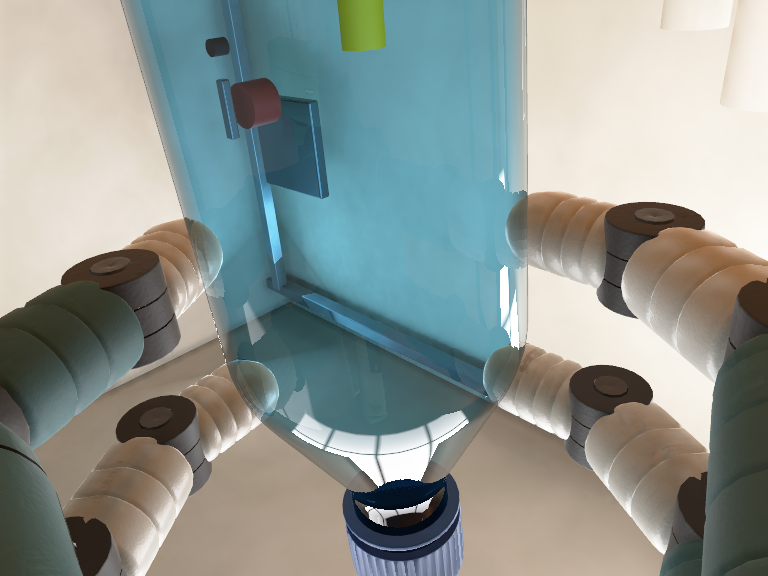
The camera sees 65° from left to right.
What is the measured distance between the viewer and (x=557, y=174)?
1.608 meters

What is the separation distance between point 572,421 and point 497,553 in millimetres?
1656

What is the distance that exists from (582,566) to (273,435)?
1063mm

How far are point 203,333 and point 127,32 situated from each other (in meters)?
1.218

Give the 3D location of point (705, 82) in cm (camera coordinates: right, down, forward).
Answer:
(67.9, -43.4, 127.2)

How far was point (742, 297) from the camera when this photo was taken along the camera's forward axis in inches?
3.07

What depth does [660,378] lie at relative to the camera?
162.3cm

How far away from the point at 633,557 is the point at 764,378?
69.47 inches

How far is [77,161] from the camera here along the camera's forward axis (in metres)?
2.063

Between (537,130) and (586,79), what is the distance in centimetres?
18.8

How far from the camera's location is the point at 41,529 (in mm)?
57

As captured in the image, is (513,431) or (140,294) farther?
(513,431)

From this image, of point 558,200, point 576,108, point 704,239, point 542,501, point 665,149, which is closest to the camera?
point 704,239

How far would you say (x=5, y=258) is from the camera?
199.2 centimetres

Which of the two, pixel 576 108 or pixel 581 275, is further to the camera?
pixel 576 108

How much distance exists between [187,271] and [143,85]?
7.567 feet

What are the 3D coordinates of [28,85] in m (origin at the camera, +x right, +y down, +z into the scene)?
(-1.120, -0.638, 1.896)

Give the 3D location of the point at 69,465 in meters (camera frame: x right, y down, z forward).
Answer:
(-1.061, 0.599, 2.031)

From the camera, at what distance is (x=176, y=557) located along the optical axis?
5.491 feet

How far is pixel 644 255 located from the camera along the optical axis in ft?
0.319

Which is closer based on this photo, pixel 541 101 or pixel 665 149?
pixel 665 149

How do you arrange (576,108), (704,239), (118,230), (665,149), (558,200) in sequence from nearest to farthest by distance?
(704,239) → (558,200) → (665,149) → (576,108) → (118,230)

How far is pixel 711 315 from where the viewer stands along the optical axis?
8.3cm
